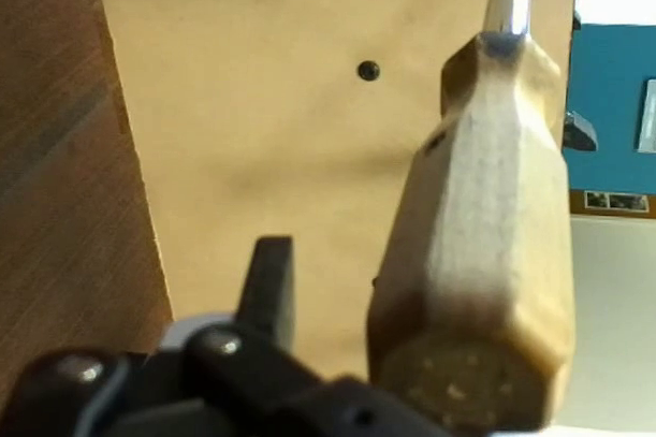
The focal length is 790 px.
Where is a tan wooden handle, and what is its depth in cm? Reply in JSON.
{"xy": [471, 307], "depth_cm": 12.6}
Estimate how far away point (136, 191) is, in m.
1.88
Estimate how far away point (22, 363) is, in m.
1.46
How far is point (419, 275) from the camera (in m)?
0.13
